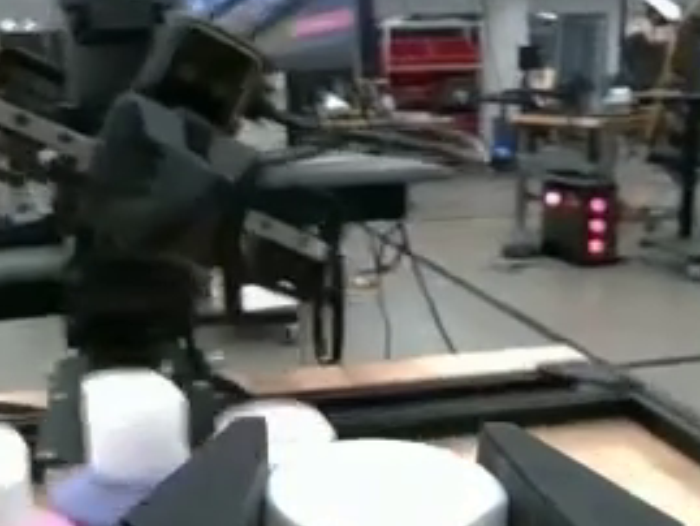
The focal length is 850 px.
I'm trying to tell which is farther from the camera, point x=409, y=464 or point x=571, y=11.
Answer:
point x=571, y=11
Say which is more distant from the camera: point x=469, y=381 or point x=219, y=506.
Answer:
point x=469, y=381
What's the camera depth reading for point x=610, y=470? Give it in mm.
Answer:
560 mm
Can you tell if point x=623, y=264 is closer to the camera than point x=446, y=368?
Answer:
no
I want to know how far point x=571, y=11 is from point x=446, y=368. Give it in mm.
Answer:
5614 mm
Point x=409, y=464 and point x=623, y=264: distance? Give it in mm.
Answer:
5463 mm
